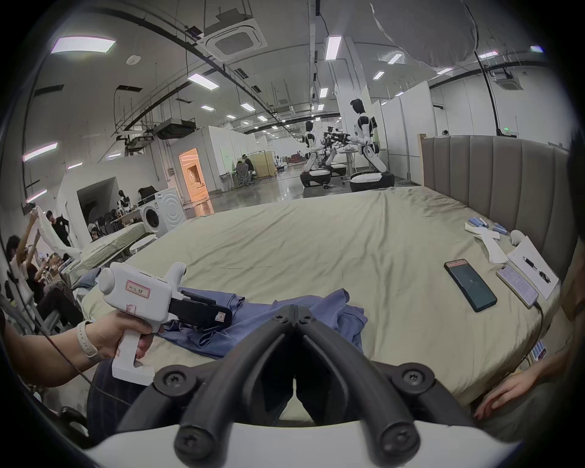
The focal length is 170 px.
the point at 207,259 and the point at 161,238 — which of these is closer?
the point at 207,259

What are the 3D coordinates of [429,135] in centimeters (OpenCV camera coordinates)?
(213.0, -153.6, 185.5)

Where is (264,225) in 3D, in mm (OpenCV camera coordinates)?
(-133, -43, 825)

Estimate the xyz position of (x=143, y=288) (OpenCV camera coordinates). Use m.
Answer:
(-0.222, 0.081, 0.187)

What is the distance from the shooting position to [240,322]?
11.63 inches

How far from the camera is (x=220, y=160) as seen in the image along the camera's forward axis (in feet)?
22.665

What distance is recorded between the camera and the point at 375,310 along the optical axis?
0.282 metres

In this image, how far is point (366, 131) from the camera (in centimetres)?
208.5

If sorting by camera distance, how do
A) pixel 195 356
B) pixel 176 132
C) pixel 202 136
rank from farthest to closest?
pixel 202 136
pixel 176 132
pixel 195 356

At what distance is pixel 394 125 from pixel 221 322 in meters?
4.319

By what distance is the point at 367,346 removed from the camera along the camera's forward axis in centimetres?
22.2

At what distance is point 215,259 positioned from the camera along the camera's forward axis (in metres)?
0.587

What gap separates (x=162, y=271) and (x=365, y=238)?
0.781 m

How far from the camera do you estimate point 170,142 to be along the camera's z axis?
619.1cm

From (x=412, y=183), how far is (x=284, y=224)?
334.0cm

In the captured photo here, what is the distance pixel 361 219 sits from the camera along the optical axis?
0.672 metres

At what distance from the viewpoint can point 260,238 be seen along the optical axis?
68.9 cm

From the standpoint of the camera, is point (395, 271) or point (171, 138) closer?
point (395, 271)

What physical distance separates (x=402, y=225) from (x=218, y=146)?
8.175 metres

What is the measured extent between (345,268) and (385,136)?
4.544 m

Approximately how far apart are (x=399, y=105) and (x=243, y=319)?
4.021m

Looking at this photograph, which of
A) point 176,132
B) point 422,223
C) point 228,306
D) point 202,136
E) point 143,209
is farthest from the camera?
point 202,136

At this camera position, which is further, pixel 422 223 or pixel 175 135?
pixel 175 135
